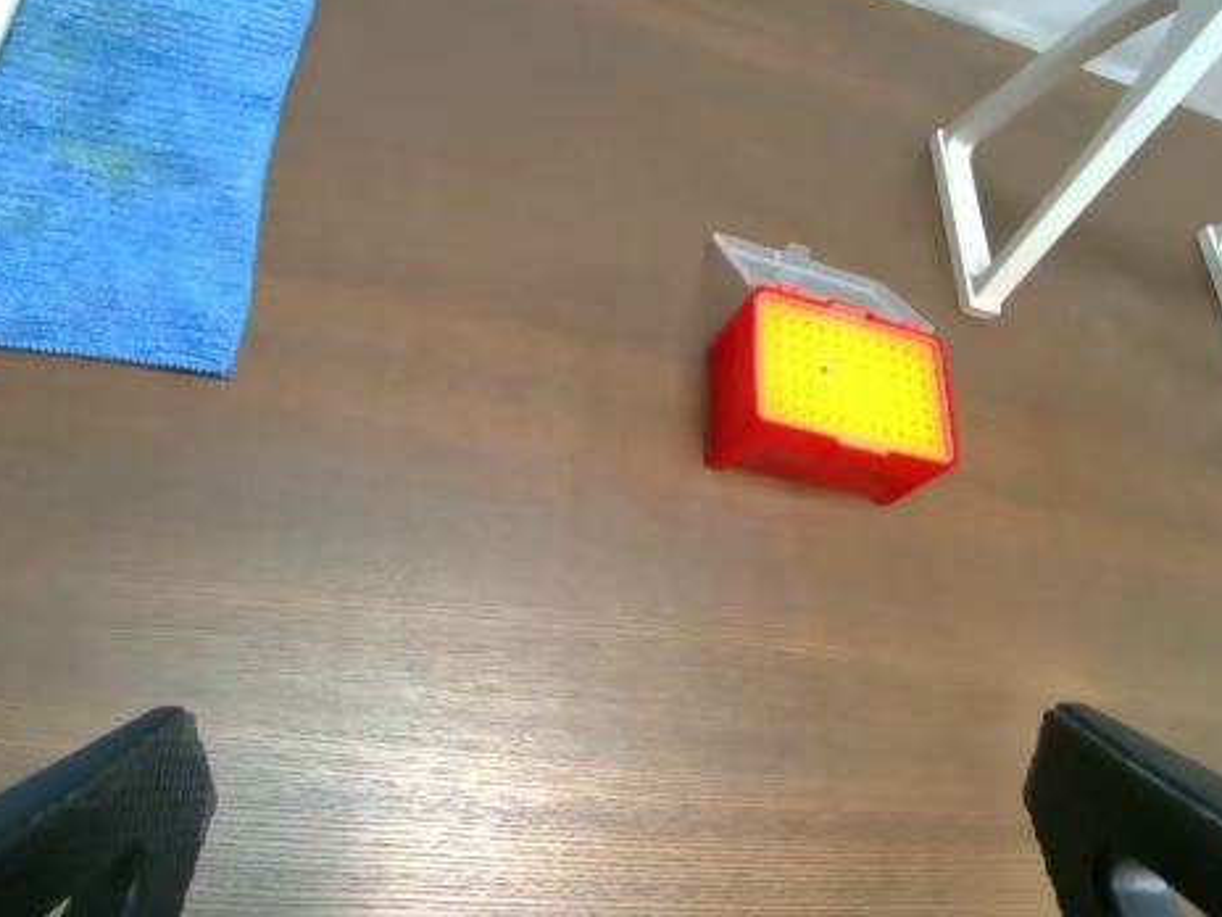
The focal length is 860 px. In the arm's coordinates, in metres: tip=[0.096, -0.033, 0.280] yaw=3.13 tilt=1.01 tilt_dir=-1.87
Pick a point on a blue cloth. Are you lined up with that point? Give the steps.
Blue cloth: at (75, 233)
Going straight down, the gripper lands at: (343, 840)
Error right in the picture: about -0.170 m
Error up in the picture: about 0.255 m
Picture right, in the arm's axes = (cos(yaw), sin(yaw)) = (cos(3.13), sin(3.13)) = (-1.000, 0.012)
Picture up, in the arm's axes = (-sin(yaw), cos(yaw)) = (-0.012, -1.000)
Move = error right * picture right + error up * picture up = -0.170 * (-1.000, 0.012) + 0.255 * (-0.012, -1.000) = (0.167, -0.257) m
Target = tip + move = (0.096, -0.033) + (0.167, -0.257) = (0.263, -0.290) m
Length of the move = sqrt(0.167^2 + (-0.257)^2) = 0.306 m
Lined up (within 0.02 m)? 0.306 >= 0.02, so no
